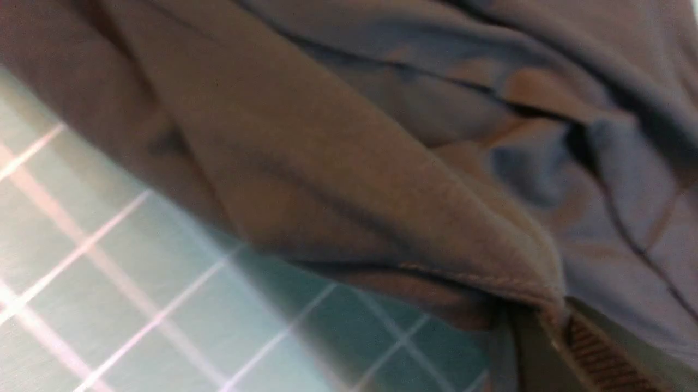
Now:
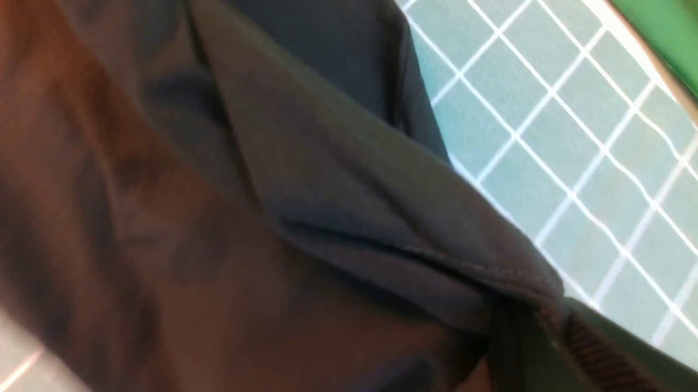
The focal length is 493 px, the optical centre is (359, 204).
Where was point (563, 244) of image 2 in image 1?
out of view
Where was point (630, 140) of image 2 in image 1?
out of view
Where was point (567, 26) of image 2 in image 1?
out of view
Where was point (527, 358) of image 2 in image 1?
on the gripper
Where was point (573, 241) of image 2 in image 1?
out of view
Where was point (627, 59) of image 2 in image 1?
out of view
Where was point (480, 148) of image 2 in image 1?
out of view
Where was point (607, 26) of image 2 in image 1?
out of view
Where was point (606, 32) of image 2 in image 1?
out of view
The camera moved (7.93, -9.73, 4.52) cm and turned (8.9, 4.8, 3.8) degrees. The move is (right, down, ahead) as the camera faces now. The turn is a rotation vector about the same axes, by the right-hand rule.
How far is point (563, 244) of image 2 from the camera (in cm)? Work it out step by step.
In image 1: out of view, so can't triangulate
Depth ≈ 29.4 cm
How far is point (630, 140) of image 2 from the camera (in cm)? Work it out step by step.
In image 1: out of view, so can't triangulate
Depth ≈ 32.0 cm
